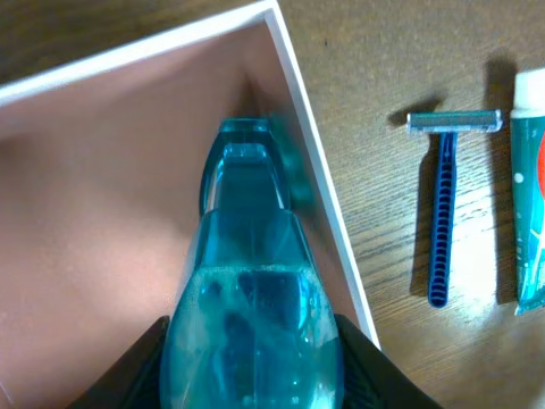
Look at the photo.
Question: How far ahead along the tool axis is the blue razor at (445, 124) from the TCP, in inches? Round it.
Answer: 5 in.

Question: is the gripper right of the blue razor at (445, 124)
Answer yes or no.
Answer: no

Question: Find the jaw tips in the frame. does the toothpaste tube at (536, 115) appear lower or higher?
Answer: The toothpaste tube at (536, 115) is higher in the frame.

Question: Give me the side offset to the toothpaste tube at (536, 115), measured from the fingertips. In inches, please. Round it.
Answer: 6 in to the right, roughly.

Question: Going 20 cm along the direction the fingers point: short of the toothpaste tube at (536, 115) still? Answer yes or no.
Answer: no

